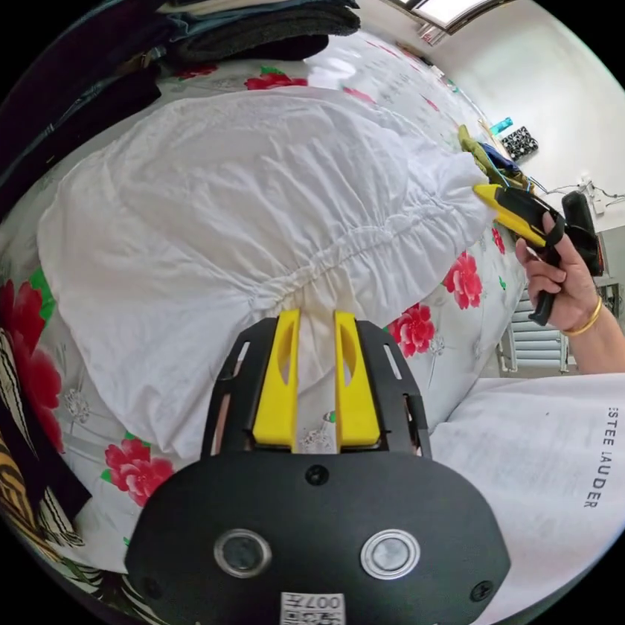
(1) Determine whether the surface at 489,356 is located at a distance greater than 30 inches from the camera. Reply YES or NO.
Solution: NO
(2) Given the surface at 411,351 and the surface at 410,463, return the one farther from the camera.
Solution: surface at 411,351
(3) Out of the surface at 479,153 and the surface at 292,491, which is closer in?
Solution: surface at 292,491
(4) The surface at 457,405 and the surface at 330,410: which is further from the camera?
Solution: surface at 457,405
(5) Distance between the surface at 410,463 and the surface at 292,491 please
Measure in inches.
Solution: 1.3
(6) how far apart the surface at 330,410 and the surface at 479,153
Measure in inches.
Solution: 30.5
